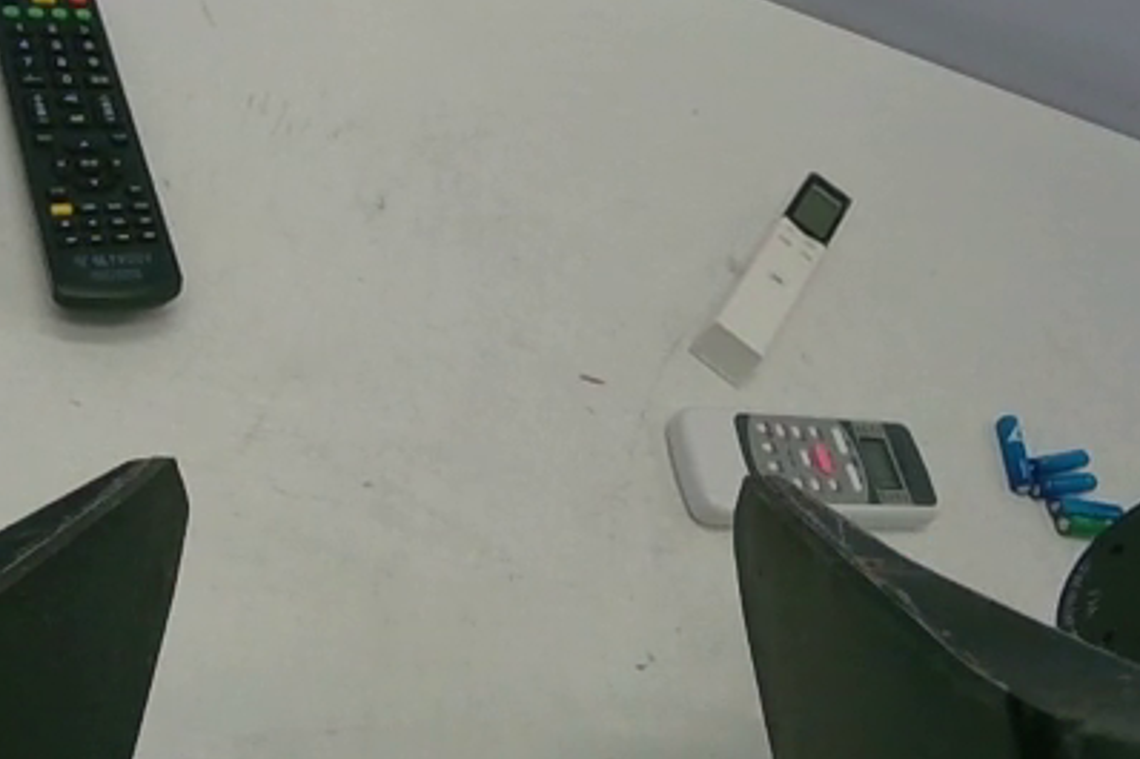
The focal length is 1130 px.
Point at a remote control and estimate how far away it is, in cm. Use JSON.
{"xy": [107, 244], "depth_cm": 42.1}
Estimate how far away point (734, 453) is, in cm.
48.8
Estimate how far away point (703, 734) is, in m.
0.424
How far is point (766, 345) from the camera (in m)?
0.523
